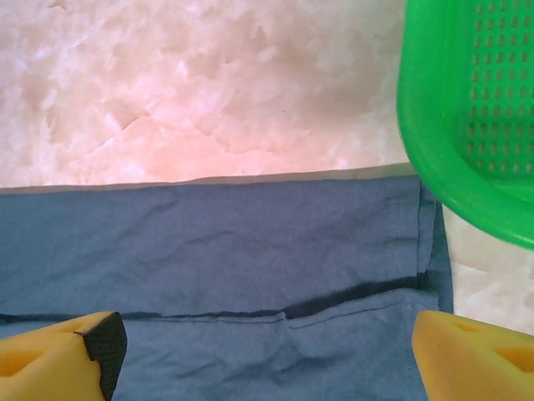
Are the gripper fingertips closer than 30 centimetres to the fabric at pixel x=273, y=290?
yes

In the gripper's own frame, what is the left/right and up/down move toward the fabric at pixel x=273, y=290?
0.4 centimetres to the right; 9.1 centimetres down

